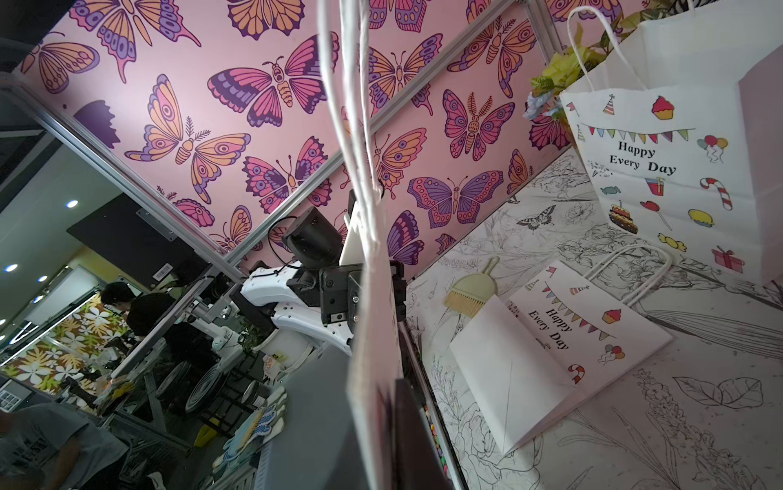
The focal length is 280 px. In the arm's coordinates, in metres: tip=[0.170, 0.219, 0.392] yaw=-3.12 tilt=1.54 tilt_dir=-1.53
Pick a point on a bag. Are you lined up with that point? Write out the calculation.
Bag: at (675, 111)
Going straight down, the gripper lands: below the image
Gap right in the image ≈ 0.278 m
Gap up in the image ≈ 0.255 m
Image right, in the arm's axes = (cos(yaw), sin(yaw)) = (cos(-3.12), sin(-3.12)) = (-1.000, -0.022)
Image up, in the arm's axes = (-sin(yaw), cos(yaw)) = (0.022, -1.000)
Move = gap right × image right + gap up × image up = 0.278 × (-1.000, -0.022) + 0.255 × (0.022, -1.000) = (-0.272, -0.261) m
Goal = tip + move = (0.170, 0.219) + (-0.272, -0.261) = (-0.102, -0.042) m
Distance to move = √((-0.272)² + (-0.261)²) = 0.377 m
Lined up (within 0.02 m)? 0.377 ≥ 0.02, so no
